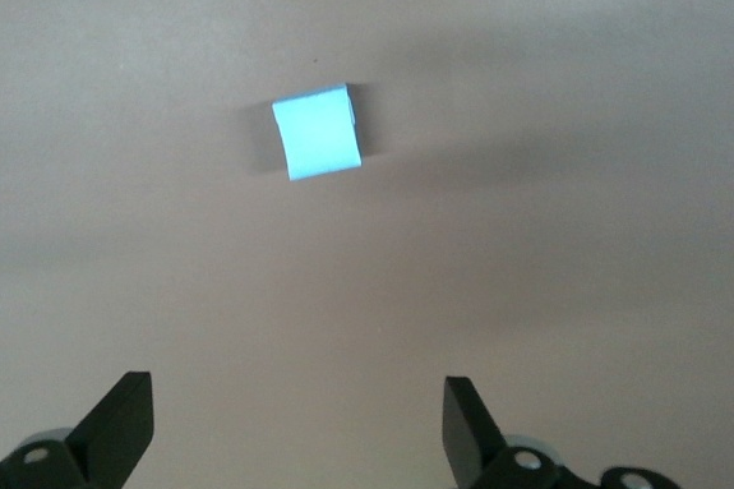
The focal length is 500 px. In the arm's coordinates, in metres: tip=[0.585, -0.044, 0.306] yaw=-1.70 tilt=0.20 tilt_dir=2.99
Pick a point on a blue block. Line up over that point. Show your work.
Blue block: at (315, 121)
Spot straight below the gripper: (318, 188)
Offset right in the picture ≈ 0.001 m
Offset up in the picture ≈ 0.068 m
Picture right, in the arm's axes = (cos(yaw), sin(yaw)) = (cos(-1.70), sin(-1.70)) = (-0.129, -0.992)
Picture up, in the arm's axes = (-sin(yaw), cos(yaw)) = (0.992, -0.129)
Move = offset right * picture right + offset up * picture up = 0.001 * (-0.129, -0.992) + 0.068 * (0.992, -0.129) = (0.067, -0.010) m
Goal = tip + move = (0.585, -0.044) + (0.067, -0.010) = (0.652, -0.054) m
Length of the move = sqrt(0.067^2 + (-0.010)^2) = 0.068 m
Already lined up (within 0.02 m)? 0.068 >= 0.02, so no
